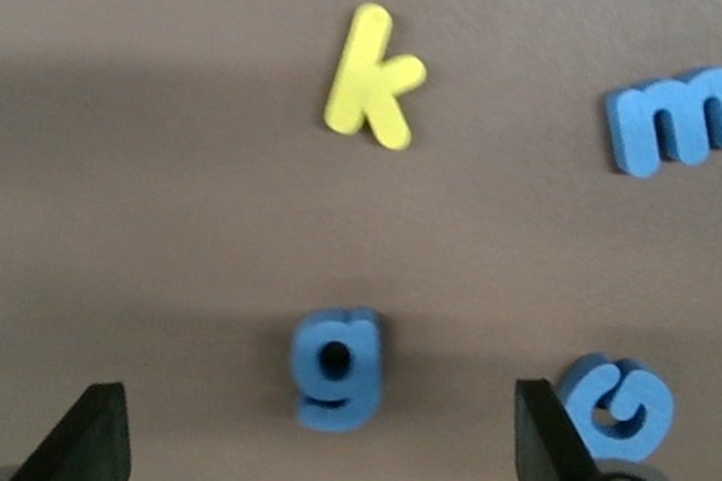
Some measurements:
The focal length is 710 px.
**Question:** I'm about to grab the blue letter at pixel (338, 341). How wide is it? Reply in plain English.
**Answer:** 2.4 cm, roughly.

